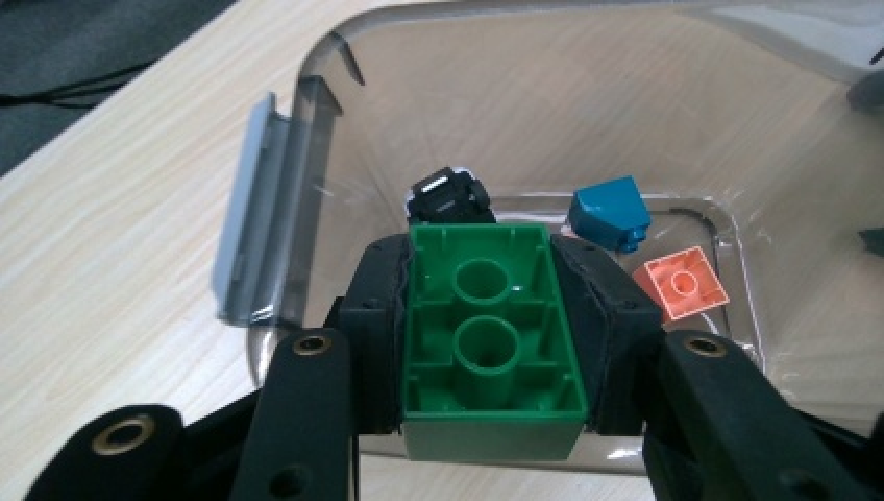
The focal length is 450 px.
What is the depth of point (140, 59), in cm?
125.3
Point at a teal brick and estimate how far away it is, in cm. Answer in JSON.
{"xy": [609, 211], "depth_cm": 23.6}
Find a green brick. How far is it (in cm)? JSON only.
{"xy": [490, 335], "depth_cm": 8.7}
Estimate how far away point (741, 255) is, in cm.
25.8
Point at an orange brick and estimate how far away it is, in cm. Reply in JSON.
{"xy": [684, 284], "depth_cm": 23.0}
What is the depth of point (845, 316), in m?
0.24
